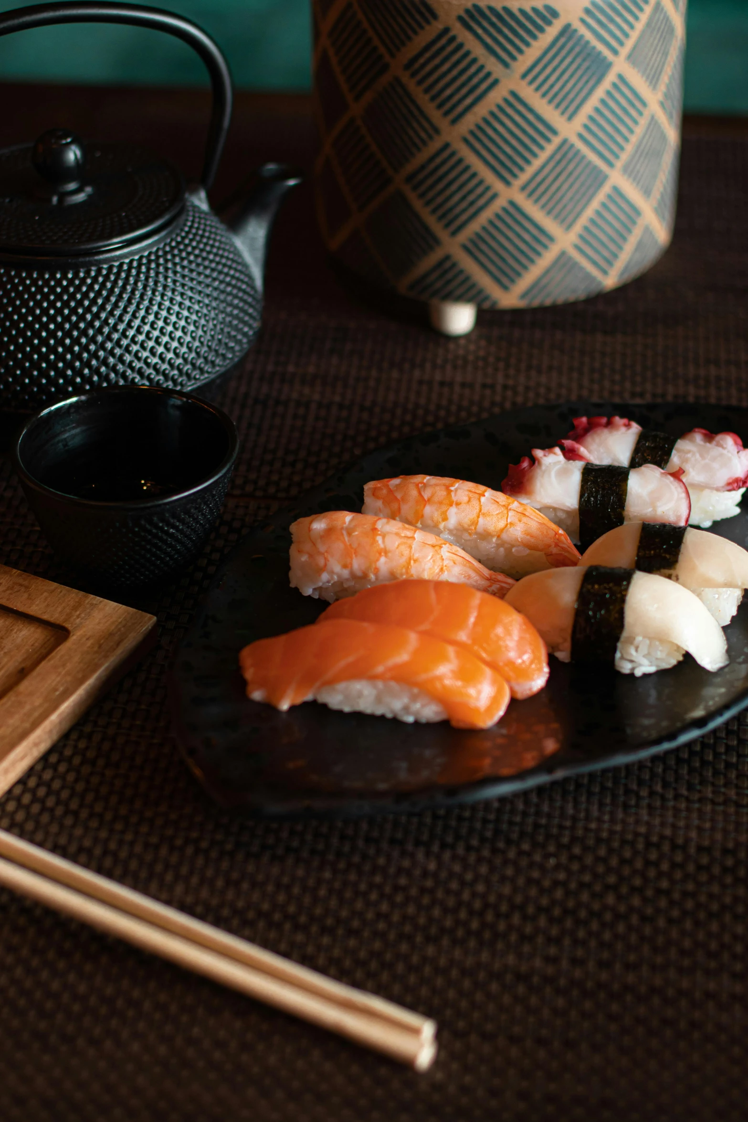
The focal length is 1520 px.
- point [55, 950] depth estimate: 16.0 inches
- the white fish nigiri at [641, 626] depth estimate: 17.3 inches
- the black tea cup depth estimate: 20.1 inches
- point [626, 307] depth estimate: 25.9 inches
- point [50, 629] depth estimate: 18.7 inches
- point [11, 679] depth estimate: 18.0 inches
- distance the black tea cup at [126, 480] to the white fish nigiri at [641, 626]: 7.1 inches
